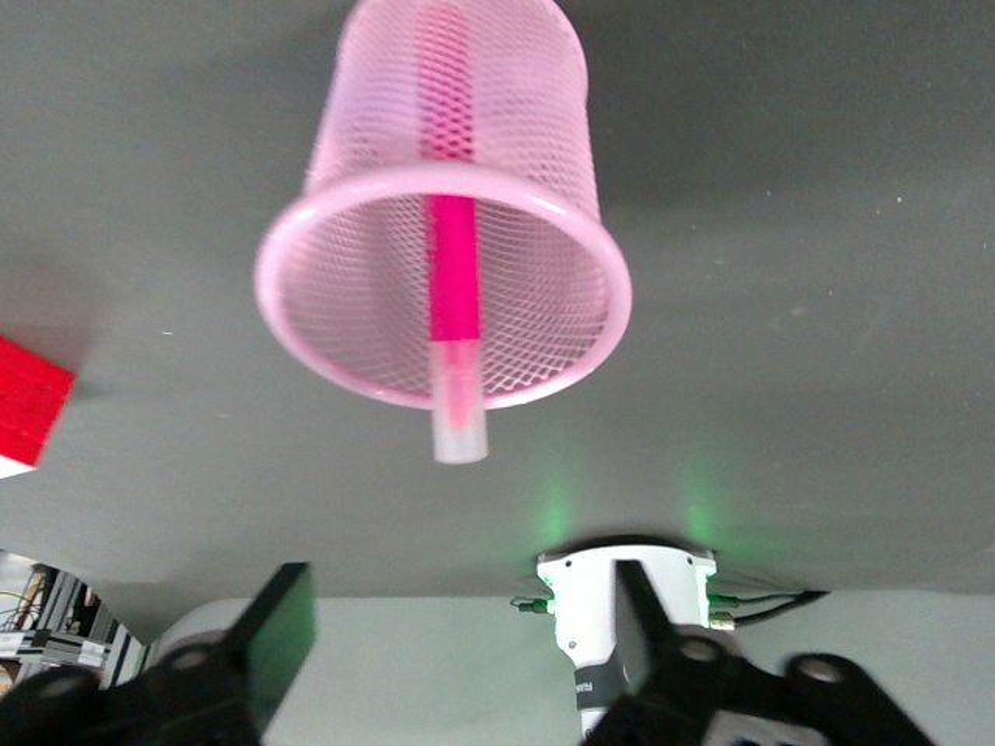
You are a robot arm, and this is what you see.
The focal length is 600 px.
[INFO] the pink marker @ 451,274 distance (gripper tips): 9.1 centimeters.
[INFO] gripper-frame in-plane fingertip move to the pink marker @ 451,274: 0.4 centimeters to the left / 9.1 centimeters up.
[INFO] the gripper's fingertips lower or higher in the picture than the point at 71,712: Higher.
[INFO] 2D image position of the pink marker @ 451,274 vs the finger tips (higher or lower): Higher.
